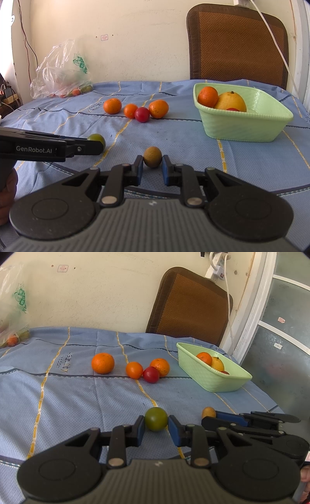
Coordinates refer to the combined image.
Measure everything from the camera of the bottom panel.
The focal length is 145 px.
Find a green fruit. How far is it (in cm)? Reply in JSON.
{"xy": [156, 421], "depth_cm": 14.5}
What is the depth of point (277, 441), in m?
0.096
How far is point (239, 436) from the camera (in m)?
0.081
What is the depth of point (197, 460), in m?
0.061
